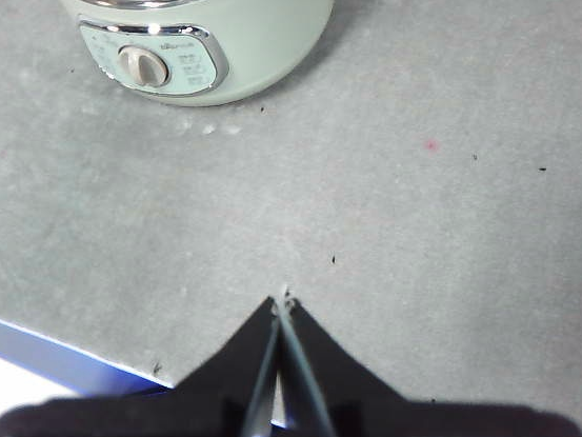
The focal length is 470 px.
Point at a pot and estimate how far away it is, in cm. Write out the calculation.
Pixel: (246, 43)
Endpoints: (81, 35), (320, 35)
Size in the image = 320 − 81 = 239 px
Real size ≈ 20.2 cm
Distance from the camera = focal length × real size ÷ size in the image = 470 × 20.2 ÷ 239 = 39.7 cm
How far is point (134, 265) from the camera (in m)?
0.405
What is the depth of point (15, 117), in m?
0.487
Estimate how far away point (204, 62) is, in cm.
37.1
